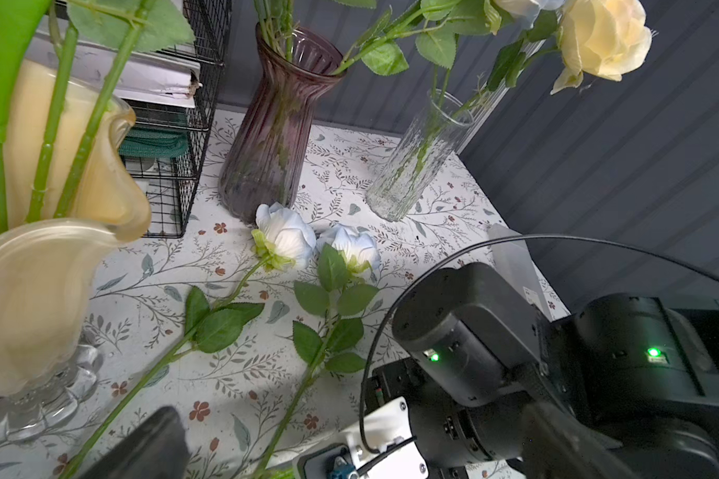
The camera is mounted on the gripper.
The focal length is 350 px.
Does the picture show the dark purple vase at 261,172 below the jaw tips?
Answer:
No.
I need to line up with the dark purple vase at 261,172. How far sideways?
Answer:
4.2 inches left.
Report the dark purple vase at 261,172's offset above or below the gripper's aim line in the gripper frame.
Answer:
2.1 inches down.
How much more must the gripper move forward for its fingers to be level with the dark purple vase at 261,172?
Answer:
Approximately 13.4 inches.
